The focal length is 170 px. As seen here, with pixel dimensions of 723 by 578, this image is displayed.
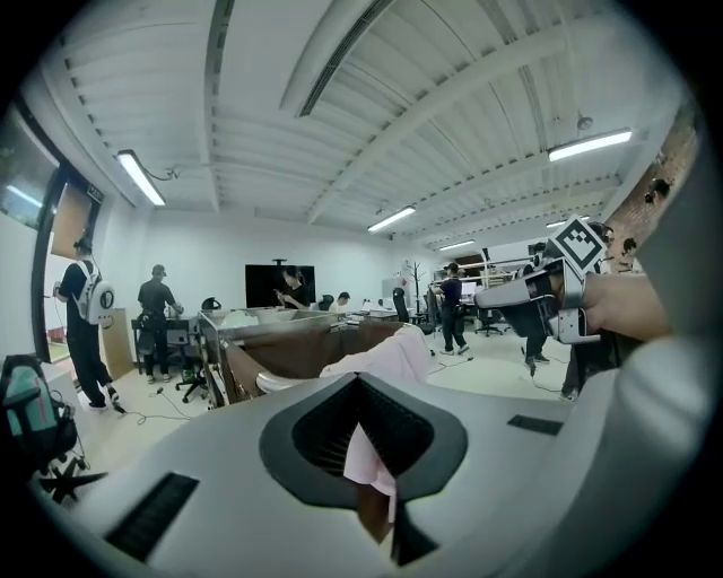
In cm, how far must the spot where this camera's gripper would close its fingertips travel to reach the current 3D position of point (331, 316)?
50.8

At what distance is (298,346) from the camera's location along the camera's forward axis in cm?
45.2

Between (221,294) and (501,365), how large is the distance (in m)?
4.518

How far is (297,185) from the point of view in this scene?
2.372 m

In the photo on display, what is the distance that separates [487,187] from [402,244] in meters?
2.888

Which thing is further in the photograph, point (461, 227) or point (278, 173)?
point (461, 227)

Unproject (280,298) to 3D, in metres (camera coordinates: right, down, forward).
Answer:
(-0.891, 0.162, 1.869)

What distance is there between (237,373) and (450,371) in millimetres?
2532

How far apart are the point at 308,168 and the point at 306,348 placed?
247.4cm

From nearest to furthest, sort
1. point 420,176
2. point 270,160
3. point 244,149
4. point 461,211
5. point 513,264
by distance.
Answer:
point 244,149
point 270,160
point 420,176
point 461,211
point 513,264

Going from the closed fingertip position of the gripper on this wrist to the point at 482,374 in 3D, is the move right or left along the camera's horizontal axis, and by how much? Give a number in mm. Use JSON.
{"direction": "right", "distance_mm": 1618}

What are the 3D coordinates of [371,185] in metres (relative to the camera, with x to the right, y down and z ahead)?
(0.220, -1.635, 2.572)

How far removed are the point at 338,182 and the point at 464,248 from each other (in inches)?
179.27

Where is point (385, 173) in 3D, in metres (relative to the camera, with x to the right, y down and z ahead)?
(0.417, -1.662, 2.255)

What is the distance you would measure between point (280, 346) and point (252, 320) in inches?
10.51

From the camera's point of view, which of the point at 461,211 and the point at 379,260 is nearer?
the point at 461,211

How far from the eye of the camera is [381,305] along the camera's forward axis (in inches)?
160.14

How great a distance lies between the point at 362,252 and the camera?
420.8 cm

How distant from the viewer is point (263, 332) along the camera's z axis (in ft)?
1.302

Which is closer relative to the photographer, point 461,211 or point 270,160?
point 270,160

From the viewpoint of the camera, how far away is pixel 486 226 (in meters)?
4.211

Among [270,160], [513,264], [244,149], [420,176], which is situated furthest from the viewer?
[513,264]

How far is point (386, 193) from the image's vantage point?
282.3cm

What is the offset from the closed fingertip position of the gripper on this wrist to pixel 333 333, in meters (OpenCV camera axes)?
(-0.090, 0.114, 0.457)

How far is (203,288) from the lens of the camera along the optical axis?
7.527 feet

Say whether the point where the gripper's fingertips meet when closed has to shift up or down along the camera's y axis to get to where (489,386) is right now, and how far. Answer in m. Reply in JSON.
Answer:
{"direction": "down", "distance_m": 1.108}

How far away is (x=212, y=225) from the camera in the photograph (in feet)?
7.875
